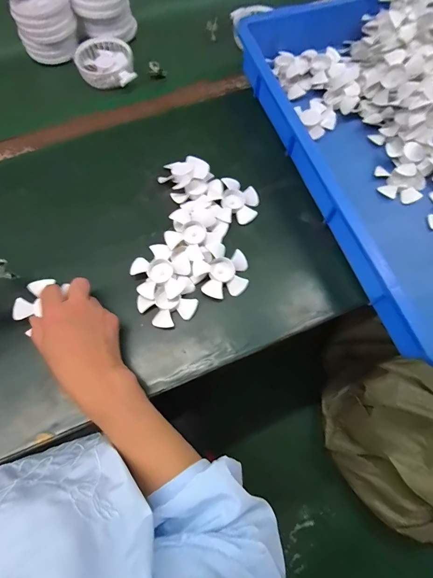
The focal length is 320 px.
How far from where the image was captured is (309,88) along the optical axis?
1.674ft

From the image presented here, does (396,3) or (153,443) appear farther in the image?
(396,3)

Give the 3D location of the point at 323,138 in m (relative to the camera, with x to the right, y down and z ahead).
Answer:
(0.161, -0.227, 0.477)

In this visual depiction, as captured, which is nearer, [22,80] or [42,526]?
[42,526]

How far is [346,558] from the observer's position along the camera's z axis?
0.883 m

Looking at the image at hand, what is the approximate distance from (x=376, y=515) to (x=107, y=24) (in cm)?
127.0

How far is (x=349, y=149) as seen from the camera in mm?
478

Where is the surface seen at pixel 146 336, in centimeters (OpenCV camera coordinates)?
(-8.6, 5.8, 38.8)

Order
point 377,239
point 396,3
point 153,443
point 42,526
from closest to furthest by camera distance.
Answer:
point 42,526
point 153,443
point 377,239
point 396,3

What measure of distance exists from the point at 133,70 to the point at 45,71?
0.169 metres

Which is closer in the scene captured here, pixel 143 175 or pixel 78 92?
pixel 143 175

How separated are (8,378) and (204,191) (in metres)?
0.345

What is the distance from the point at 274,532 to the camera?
328 mm

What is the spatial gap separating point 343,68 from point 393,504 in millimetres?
1014

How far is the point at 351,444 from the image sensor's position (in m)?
0.914

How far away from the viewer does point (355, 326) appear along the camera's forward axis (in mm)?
1017

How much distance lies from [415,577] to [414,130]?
109.5 centimetres

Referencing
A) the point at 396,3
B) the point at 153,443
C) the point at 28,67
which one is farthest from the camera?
the point at 28,67

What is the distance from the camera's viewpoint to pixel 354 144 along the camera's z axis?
48.3 centimetres

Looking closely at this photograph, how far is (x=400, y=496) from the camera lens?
2.734ft

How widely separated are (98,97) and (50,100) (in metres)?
0.089

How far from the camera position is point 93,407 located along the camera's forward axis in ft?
1.024

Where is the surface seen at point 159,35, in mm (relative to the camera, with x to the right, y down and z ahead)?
(-104, -459, 574)
